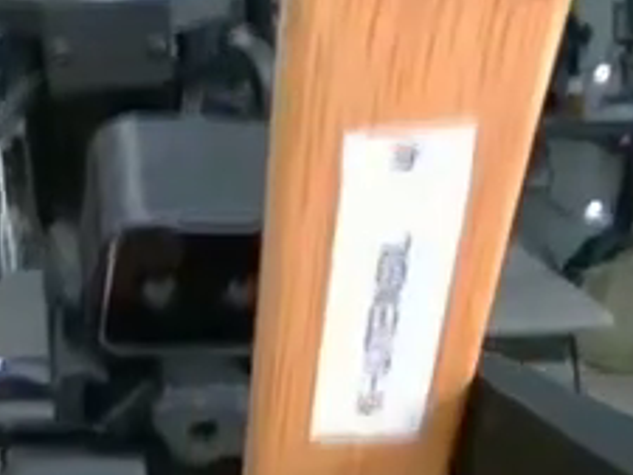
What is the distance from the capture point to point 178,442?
200 mm

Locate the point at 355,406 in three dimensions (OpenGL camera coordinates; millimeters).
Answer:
(4, -18, -102)

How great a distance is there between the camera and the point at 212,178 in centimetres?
19.3

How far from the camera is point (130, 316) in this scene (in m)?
0.19

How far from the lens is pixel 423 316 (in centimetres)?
9.9

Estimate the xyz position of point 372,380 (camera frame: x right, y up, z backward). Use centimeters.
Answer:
(0.5, -1.5, -10.1)

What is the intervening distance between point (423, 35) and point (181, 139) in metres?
0.12

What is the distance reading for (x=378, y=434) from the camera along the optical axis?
4.10 inches

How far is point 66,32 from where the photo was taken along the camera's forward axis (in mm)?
228

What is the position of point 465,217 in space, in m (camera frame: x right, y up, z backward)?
(0.014, 0.002, -0.094)

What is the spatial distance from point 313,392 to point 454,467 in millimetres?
19

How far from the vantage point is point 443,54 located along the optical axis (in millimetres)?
86

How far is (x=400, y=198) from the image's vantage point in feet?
0.30

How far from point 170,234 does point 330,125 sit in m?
0.10

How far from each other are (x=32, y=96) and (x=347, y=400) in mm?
167

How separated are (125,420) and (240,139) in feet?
0.22

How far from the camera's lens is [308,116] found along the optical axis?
87mm
